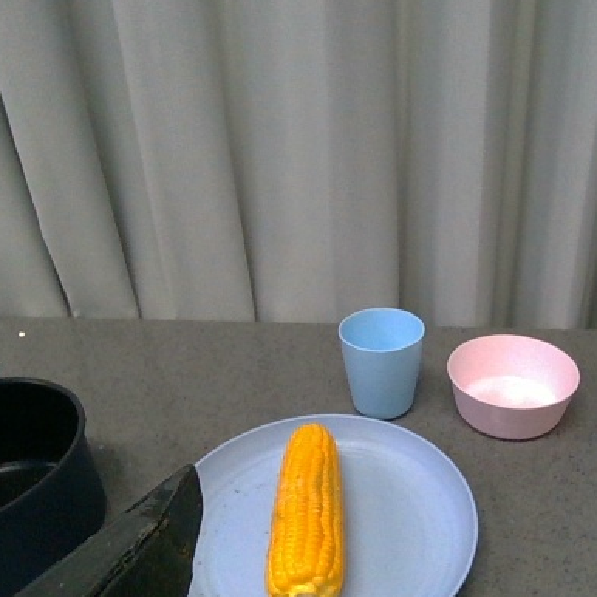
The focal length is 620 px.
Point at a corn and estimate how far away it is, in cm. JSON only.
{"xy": [303, 576], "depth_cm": 36.8}
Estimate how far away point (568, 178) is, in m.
0.654
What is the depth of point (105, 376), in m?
0.641
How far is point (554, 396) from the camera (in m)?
0.579
